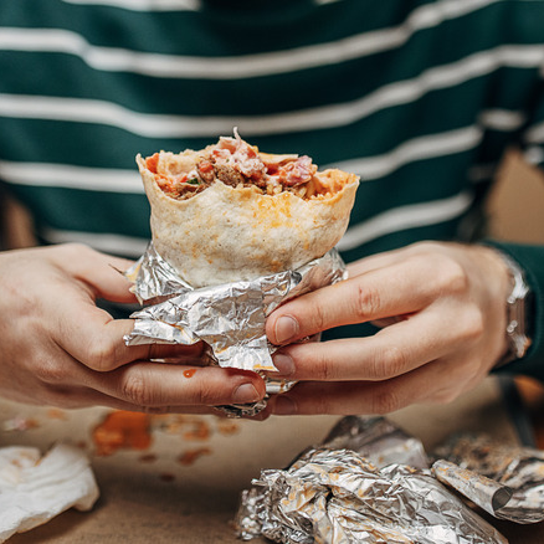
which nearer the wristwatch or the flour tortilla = flour tortilla
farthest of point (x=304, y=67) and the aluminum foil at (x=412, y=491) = point (x=304, y=67)
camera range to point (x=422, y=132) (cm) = 61.6
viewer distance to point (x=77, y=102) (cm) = 58.6
